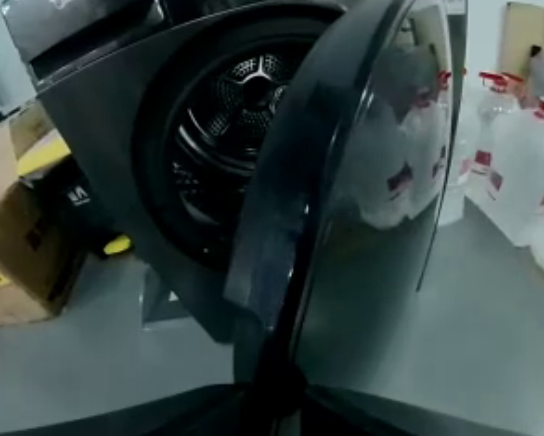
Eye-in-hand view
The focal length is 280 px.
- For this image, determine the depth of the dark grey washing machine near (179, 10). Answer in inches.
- Roughly 10.6 inches.
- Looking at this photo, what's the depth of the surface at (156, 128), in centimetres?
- Maybe 36.3 centimetres.
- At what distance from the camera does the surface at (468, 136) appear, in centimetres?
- Looks like 72.4 centimetres.
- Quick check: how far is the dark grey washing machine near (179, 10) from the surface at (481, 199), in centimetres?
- It comes to 113.1 centimetres.
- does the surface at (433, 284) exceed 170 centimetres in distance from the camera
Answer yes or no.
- No.
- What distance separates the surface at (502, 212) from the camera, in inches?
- Around 32.7 inches.
